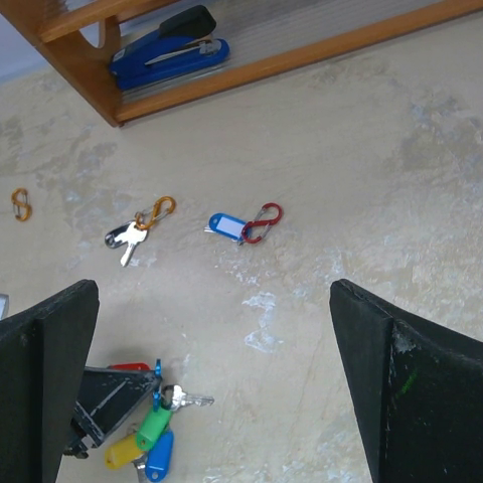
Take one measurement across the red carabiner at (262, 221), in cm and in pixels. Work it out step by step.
Real size ≈ 5.4 cm
Edges: (243, 241), (279, 206)
Apparent size = sqrt((279 - 243)^2 + (241 - 206)^2) = 50 px
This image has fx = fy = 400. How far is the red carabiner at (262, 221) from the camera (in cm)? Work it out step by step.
Distance = focal length * real size / apparent size = 400 * 5.4 / 50 = 43.2 cm
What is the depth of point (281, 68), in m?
0.451
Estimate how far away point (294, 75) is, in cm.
46.1
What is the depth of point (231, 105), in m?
0.476
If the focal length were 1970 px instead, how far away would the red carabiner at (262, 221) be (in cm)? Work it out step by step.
Distance = focal length * real size / apparent size = 1970 * 5.4 / 50 = 212.8 cm
